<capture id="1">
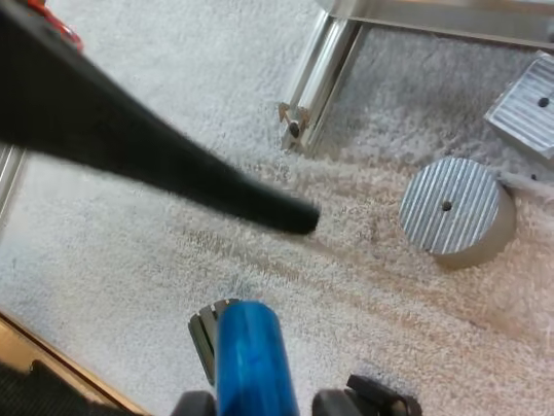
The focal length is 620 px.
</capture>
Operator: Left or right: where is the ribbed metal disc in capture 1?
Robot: Right.
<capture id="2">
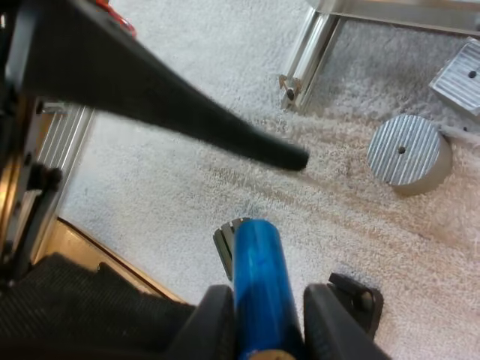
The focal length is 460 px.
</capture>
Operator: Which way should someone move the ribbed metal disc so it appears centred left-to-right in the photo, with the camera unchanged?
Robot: Left.
